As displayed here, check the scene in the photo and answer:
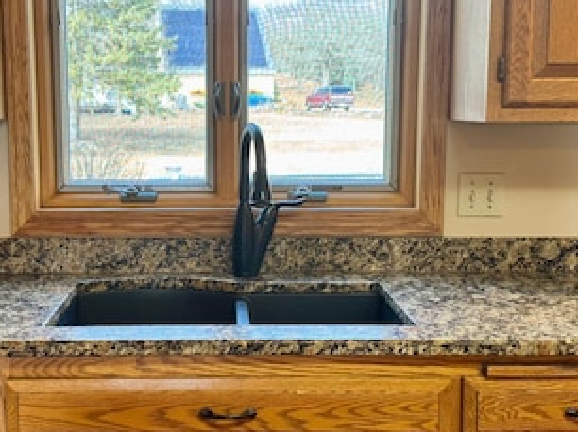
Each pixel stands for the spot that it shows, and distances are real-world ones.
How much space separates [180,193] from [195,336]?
2.15ft

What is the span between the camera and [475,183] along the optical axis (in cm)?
206

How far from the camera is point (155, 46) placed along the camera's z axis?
200 cm

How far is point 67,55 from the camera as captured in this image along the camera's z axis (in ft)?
6.54

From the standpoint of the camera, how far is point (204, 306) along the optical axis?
6.43ft

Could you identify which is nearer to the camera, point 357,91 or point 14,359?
point 14,359

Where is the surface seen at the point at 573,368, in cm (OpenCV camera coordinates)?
(53, 29, 153)

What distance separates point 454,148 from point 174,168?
2.39 ft

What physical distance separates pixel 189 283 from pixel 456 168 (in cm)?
74

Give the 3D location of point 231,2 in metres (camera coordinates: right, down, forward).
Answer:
(-0.15, -0.54, 1.98)

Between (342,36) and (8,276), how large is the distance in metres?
1.06

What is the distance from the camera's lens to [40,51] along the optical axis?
1.95 meters

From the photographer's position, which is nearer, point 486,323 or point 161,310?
point 486,323

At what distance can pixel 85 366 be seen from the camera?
4.81ft

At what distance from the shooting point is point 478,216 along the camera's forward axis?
207 cm

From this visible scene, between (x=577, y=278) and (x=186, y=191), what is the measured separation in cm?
101

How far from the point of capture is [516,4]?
1.70 m

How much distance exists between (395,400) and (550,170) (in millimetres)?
860

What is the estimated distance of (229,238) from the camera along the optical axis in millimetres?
2030

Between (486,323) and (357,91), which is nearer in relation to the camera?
(486,323)

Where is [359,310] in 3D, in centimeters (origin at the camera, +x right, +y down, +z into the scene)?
(17, 23, 195)
